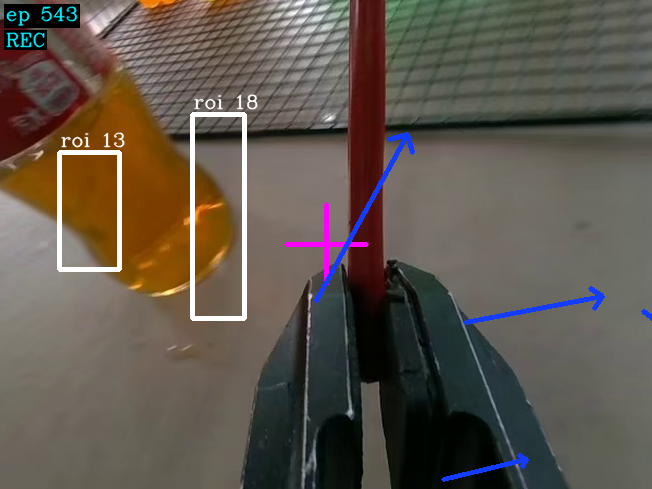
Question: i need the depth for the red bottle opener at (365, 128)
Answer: About 8.4 cm.

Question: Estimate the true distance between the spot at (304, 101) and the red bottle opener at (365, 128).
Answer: About 14.8 cm.

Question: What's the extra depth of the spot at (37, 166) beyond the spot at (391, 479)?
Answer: About 5.7 cm.

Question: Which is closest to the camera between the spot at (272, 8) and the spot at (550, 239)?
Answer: The spot at (550, 239).

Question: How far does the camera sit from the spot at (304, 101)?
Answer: About 22.2 cm.

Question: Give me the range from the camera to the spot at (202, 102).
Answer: About 25.5 cm.

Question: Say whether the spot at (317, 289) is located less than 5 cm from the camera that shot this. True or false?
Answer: False.

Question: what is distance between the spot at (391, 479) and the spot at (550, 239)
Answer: About 9.9 cm.

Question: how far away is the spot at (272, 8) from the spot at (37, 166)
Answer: About 22.9 cm.

